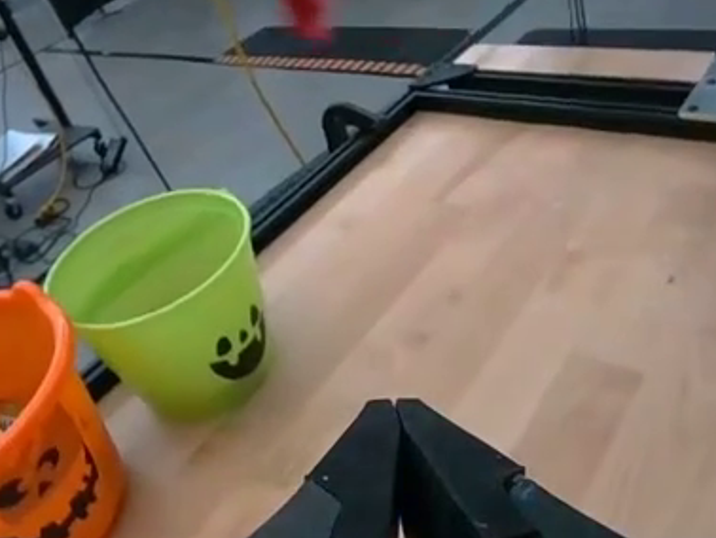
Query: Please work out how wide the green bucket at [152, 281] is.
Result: Approx. 119 millimetres
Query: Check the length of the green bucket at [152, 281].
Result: Approx. 171 millimetres
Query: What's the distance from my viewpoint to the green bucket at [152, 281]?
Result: Approx. 488 millimetres
